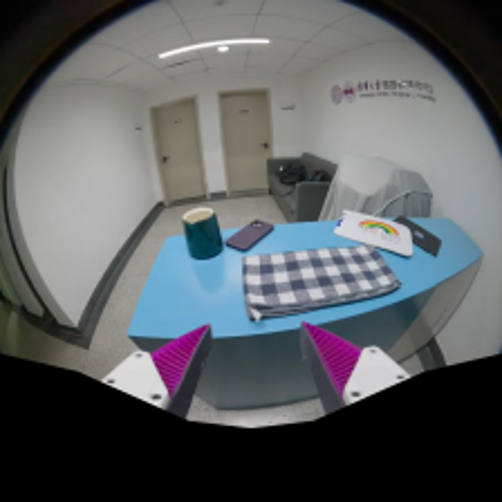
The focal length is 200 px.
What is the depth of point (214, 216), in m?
0.51
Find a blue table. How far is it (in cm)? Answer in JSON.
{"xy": [184, 296], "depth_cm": 42.0}
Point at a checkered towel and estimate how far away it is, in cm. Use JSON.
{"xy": [319, 276], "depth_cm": 43.0}
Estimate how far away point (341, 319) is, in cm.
34.5
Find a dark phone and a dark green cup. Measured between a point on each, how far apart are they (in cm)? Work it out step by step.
Dark phone: at (249, 234), depth ≈ 61.0 cm
Dark green cup: at (200, 231), depth ≈ 49.2 cm
Gap in the image plane ≈ 12.6 cm
Depth gap = 61.0 - 49.2 = 11.8 cm
Straight-line distance = sqrt(gap in the image plane^2 + depth gap^2) = sqrt(12.6^2 + 11.8^2) = 17.3 cm
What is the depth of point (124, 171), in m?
2.33
